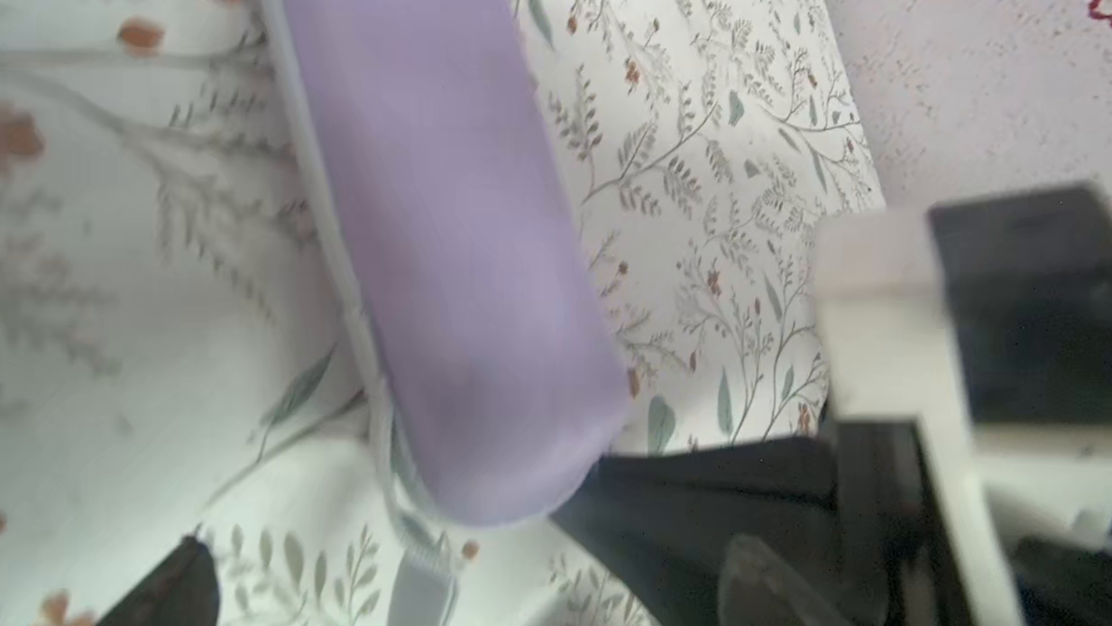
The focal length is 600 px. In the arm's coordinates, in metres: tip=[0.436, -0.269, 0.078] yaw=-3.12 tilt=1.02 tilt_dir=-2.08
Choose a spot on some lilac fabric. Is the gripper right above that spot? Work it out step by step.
Lilac fabric: at (451, 206)
Going straight down, the gripper lands at: (304, 539)
Offset right in the picture ≈ 0.018 m
Offset up in the picture ≈ 0.075 m
Picture right, in the arm's axes = (cos(yaw), sin(yaw)) = (cos(-3.12), sin(-3.12)) = (-1.000, -0.022)
Picture up, in the arm's axes = (-sin(yaw), cos(yaw)) = (0.022, -1.000)
Move = offset right · picture right + offset up · picture up = 0.018 · (-1.000, -0.022) + 0.075 · (0.022, -1.000) = (-0.016, -0.075) m
Goal = tip + move = (0.436, -0.269) + (-0.016, -0.075) = (0.420, -0.344) m
Length of the move = √((-0.016)² + (-0.075)²) = 0.077 m
Lined up (within 0.02 m)? 0.077 ≥ 0.02, so no
